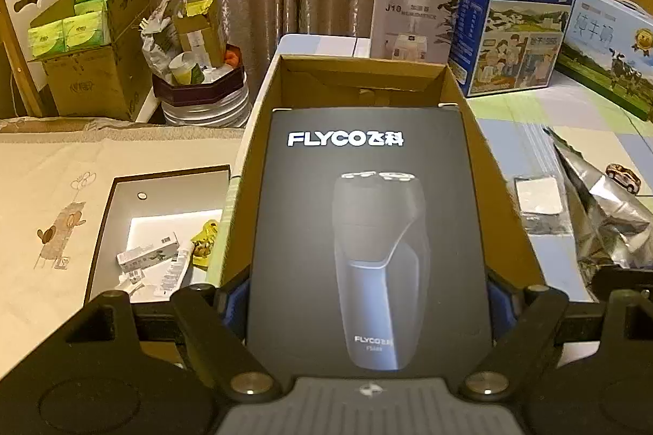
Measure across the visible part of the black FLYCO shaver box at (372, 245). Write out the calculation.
Actual size ≈ 7.1 cm
Edge pixels: (255, 245), (481, 245)
Size in the image = 481 - 255 = 226 px
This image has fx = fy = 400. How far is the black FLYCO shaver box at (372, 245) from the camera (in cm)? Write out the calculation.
Distance from the camera = focal length × actual size / size in the image = 400 × 7.1 / 226 = 12.6 cm
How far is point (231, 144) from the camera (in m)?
0.960
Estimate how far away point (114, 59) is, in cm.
91.3
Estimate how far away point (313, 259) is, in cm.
12.0
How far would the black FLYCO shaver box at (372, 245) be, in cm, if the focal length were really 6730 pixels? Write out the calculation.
Distance from the camera = focal length × actual size / size in the image = 6730 × 7.1 / 226 = 211.4 cm
